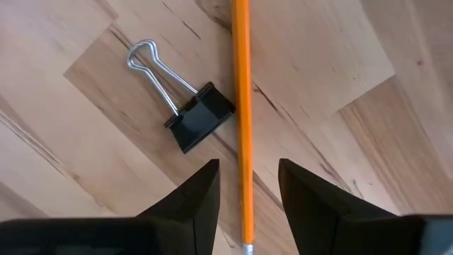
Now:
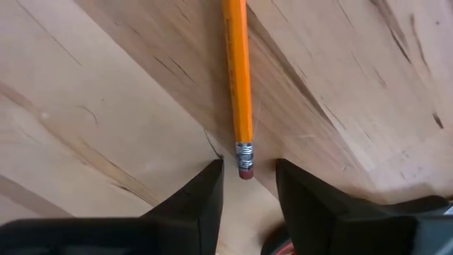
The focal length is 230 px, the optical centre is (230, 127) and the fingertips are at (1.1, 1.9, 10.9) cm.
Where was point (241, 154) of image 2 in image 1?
[246, 250]
